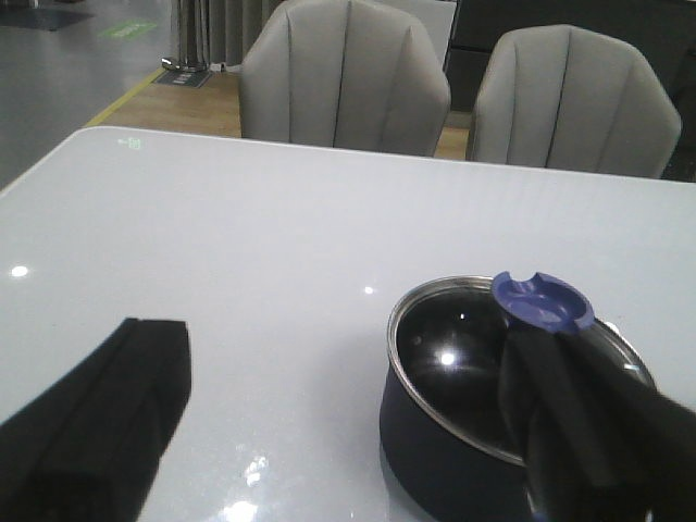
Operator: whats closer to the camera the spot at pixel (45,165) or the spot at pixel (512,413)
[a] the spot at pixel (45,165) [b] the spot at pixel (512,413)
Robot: [b]
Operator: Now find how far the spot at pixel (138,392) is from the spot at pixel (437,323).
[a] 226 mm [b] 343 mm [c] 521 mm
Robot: [b]
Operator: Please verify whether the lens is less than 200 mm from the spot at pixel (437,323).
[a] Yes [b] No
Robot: [b]
